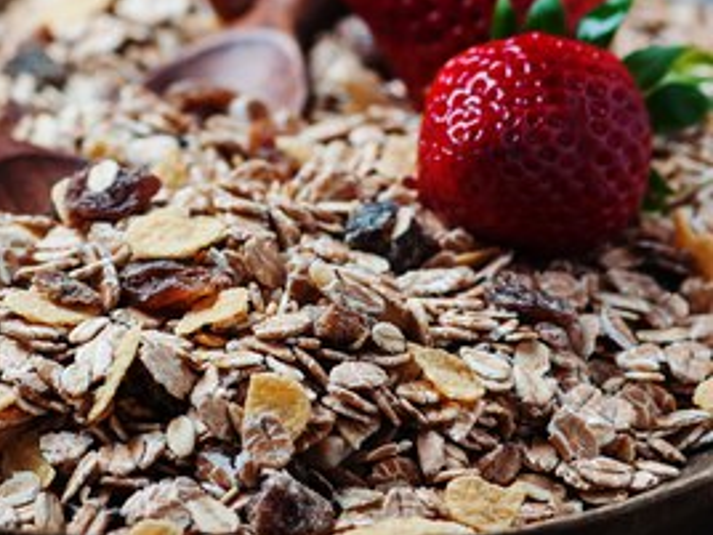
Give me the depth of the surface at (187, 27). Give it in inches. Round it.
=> Approximately 21 in
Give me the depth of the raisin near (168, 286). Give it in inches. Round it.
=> Approximately 18 in
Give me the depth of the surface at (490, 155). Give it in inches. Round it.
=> Approximately 19 in
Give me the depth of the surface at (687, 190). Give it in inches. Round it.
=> Approximately 19 in
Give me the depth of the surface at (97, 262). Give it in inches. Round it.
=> Approximately 18 in
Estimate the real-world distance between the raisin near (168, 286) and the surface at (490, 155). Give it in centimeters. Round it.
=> Approximately 5 cm
